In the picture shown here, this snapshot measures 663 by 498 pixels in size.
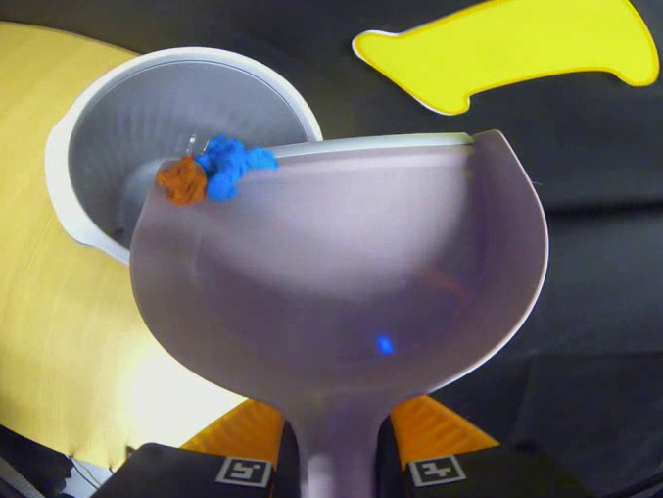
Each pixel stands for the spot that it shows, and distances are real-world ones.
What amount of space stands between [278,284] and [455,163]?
0.425 feet

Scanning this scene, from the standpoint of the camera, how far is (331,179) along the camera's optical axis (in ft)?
0.571

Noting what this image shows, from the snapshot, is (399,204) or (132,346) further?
(132,346)

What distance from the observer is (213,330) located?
15.1 centimetres

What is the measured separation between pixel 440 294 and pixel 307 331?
0.242 ft

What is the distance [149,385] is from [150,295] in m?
0.280

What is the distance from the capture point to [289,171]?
0.579ft

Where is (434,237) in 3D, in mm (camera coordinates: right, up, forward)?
(57, 7, 168)

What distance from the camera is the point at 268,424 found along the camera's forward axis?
3.88 inches

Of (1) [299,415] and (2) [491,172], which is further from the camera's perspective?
(2) [491,172]

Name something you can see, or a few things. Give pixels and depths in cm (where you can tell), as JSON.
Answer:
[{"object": "garbage bin", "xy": [138, 120]}, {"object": "dustpan", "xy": [345, 276], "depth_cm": 16.9}]

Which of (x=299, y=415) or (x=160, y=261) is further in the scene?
(x=160, y=261)

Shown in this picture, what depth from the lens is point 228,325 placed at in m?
0.157

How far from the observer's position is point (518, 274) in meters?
0.134

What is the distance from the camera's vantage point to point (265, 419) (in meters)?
0.103

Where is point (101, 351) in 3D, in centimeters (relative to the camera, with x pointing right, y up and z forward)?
(-28.6, -14.5, 29.1)

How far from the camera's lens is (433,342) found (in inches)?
5.71
